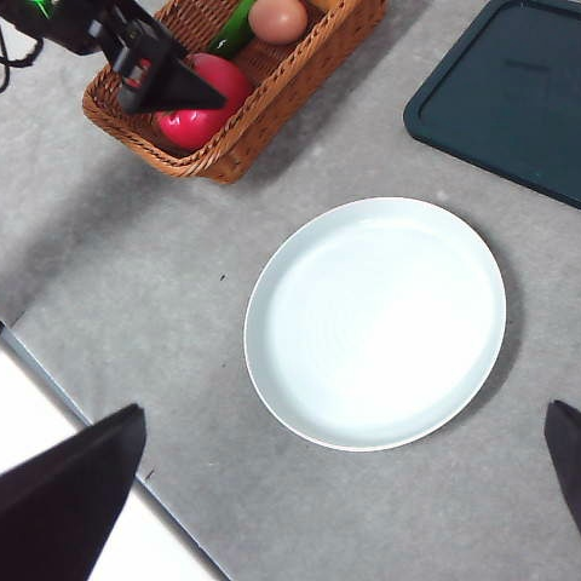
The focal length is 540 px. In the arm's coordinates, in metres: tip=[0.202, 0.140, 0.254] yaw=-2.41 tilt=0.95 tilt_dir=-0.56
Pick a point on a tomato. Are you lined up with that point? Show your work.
Tomato: at (196, 116)
Where the gripper would land if it went straight down: (485, 534)
Error right in the image ≈ -0.185 m
Error up in the image ≈ 0.313 m
Image right, in the arm's axes = (cos(yaw), sin(yaw)) = (cos(-2.41), sin(-2.41)) = (-0.744, -0.668)
Image up, in the arm's axes = (-sin(yaw), cos(yaw)) = (0.668, -0.744)
Move = error right · image right + error up · image up = -0.185 · (-0.744, -0.668) + 0.313 · (0.668, -0.744) = (0.347, -0.109) m
Goal = tip + move = (0.202, 0.140) + (0.347, -0.109) = (0.549, 0.031) m
Distance to move = √(0.347² + (-0.109)²) = 0.364 m
Lined up (within 0.02 m)? 0.364 ≥ 0.02, so no
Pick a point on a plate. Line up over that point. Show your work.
Plate: at (374, 321)
Where the gripper would land if it went straight down: (485, 534)
Error right in the image ≈ -0.058 m
Error up in the image ≈ 0.136 m
Image right, in the arm's axes = (cos(yaw), sin(yaw)) = (cos(-2.41), sin(-2.41)) = (-0.744, -0.668)
Image up, in the arm's axes = (-sin(yaw), cos(yaw)) = (0.668, -0.744)
Move = error right · image right + error up · image up = -0.058 · (-0.744, -0.668) + 0.136 · (0.668, -0.744) = (0.134, -0.062) m
Goal = tip + move = (0.202, 0.140) + (0.134, -0.062) = (0.336, 0.078) m
Distance to move = √(0.134² + (-0.062)²) = 0.148 m
Lined up before moving (within 0.02 m)? 0.148 ≥ 0.02, so no
